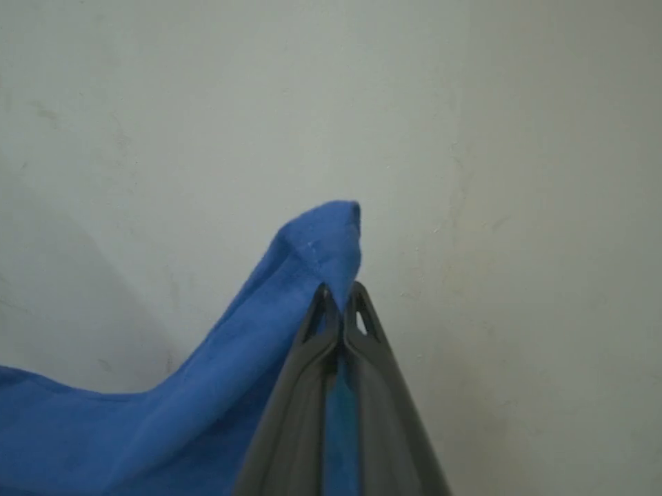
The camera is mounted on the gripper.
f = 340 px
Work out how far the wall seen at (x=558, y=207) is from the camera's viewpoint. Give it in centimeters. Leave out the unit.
20.3
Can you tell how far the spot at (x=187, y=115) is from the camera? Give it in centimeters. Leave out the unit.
21.6
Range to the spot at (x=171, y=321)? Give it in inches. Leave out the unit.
10.5
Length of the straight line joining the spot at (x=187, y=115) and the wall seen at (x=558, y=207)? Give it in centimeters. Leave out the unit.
23.6
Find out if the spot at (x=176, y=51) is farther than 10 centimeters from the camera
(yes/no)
Yes.
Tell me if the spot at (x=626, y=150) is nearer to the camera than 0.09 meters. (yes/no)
No.
